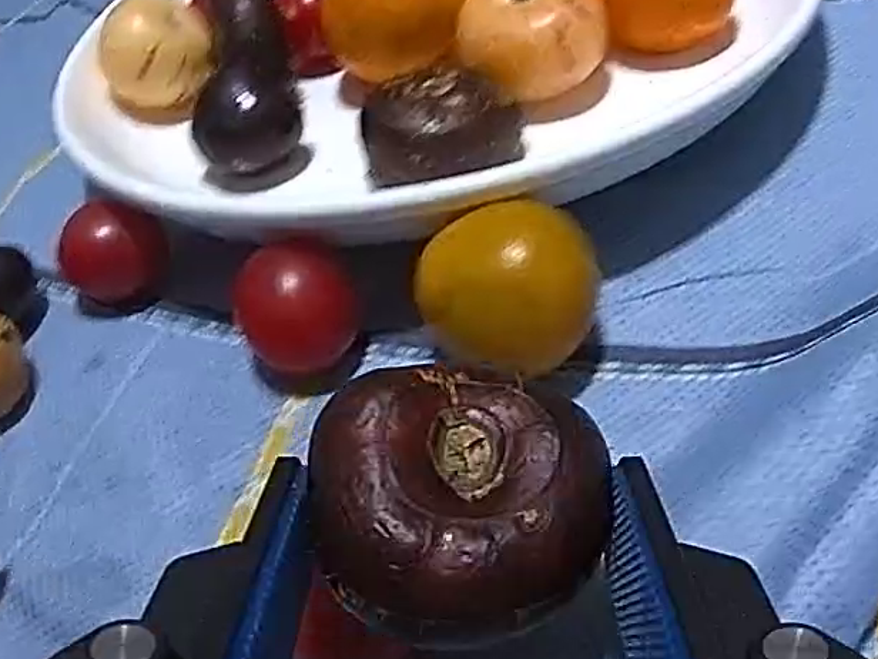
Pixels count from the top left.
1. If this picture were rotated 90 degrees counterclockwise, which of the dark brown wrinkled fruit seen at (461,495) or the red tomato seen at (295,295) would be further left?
The red tomato
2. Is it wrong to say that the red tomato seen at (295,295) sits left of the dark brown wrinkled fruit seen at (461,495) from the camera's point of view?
No
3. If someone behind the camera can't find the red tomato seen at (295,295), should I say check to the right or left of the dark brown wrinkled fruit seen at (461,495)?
Left
